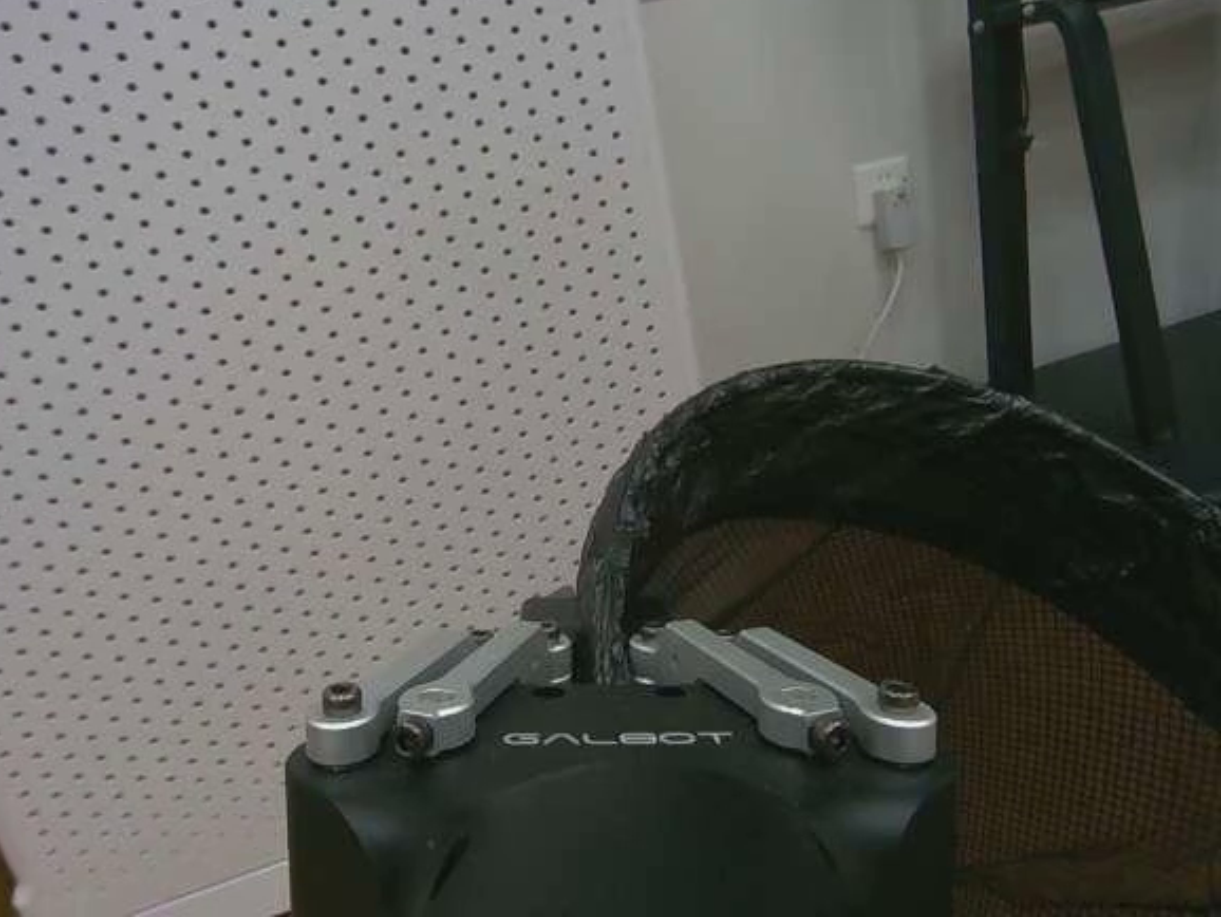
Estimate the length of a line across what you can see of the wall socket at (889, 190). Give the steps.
Physical span ≈ 8.0 cm
Opposite edges: (856, 197), (910, 186)
Span in pixels = √((910 - 856)² + (197 - 186)²) = 55 px
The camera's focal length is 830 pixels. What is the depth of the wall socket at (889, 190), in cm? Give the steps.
Distance = focal length × physical span / span in pixels = 830 × 8.0 / 55 = 120.7 cm
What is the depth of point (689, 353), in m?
0.606
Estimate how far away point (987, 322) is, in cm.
113.5
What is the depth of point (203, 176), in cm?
47.7
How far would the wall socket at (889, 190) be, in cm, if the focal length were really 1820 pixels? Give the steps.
Distance = focal length × physical span / span in pixels = 1820 × 8.0 / 55 = 264.7 cm
